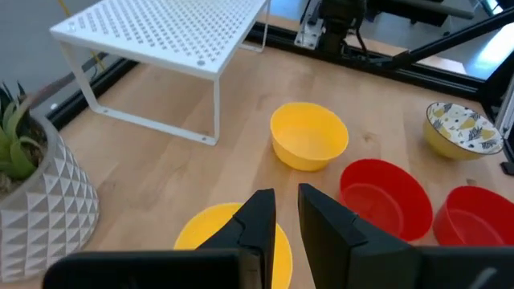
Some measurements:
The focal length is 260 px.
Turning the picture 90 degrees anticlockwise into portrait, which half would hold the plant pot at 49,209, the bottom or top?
Bottom.
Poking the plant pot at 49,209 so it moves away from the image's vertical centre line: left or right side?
Right.
